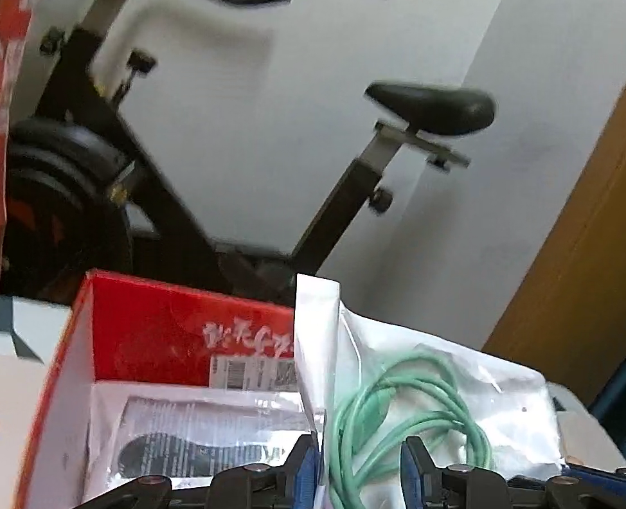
> How far does the camera sit from the spot at (448, 265)? Answer in a sentence.
I'd estimate 101.4 centimeters.
> Which sits in front relative to the camera, the spot at (238, 324) or the spot at (319, 99)? Answer in a sentence.
The spot at (238, 324) is closer to the camera.
> Estimate the true distance between the spot at (319, 99) and the spot at (238, 324). Answer in a sentence.
I'd say 86.2 centimeters.
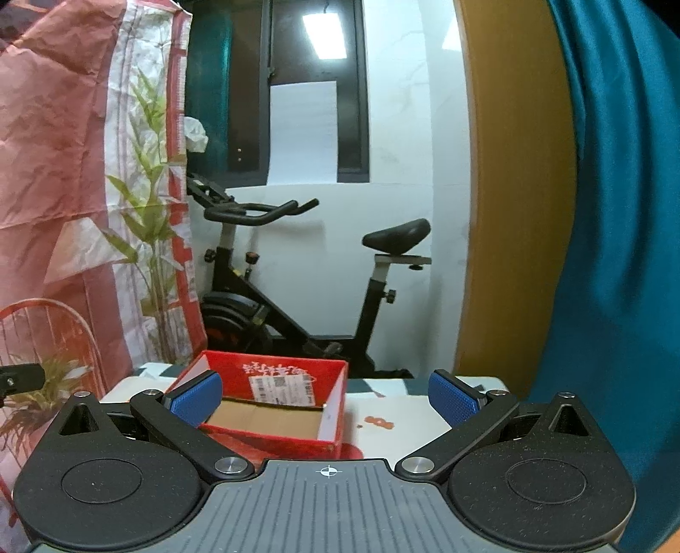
> How far does the camera sit from the spot at (443, 205)? Answer in a sentence.
I'd estimate 109.2 centimeters.
> Which sits in front relative to the camera, the spot at (373, 310) or the spot at (125, 282)? Answer in a sentence.
The spot at (125, 282) is closer to the camera.
> Estimate the true distance between the spot at (384, 456) and the spot at (539, 164). Answer in a sentence.
I'd say 76.7 centimeters.
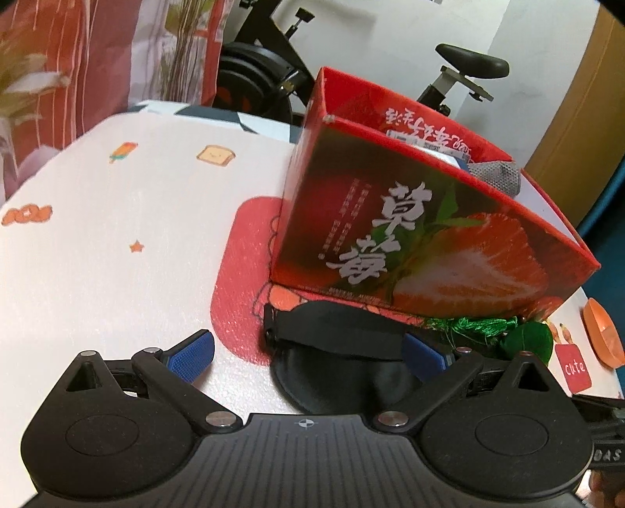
> How far does the camera sit from the spot at (401, 195)? Answer in a sentence.
I'd estimate 15.5 centimeters.
> Which sits in front relative to the camera, the spot at (373, 106) or the spot at (291, 209)? Answer in a sentence.
The spot at (291, 209) is closer to the camera.
> Estimate the true distance between the spot at (291, 209) and the spot at (113, 86). Answer in a sentence.
I'd say 37.4 centimeters.
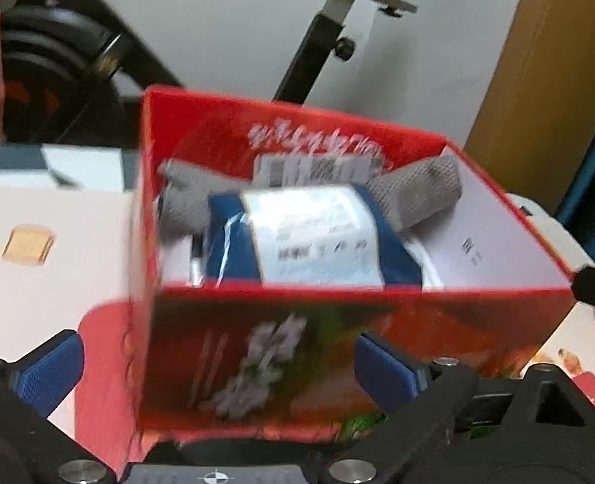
> How far does the camera sit from the spot at (584, 308)? Answer in a sentence.
I'd estimate 52.3 centimeters.
> Which sits in front relative to the camera, the spot at (430, 238) or the spot at (30, 28)? Answer in a sentence.
The spot at (430, 238) is closer to the camera.
> Estimate the true distance between the spot at (430, 238) and the spot at (380, 277). Answer in a sentence.
I'd say 14.3 centimeters.
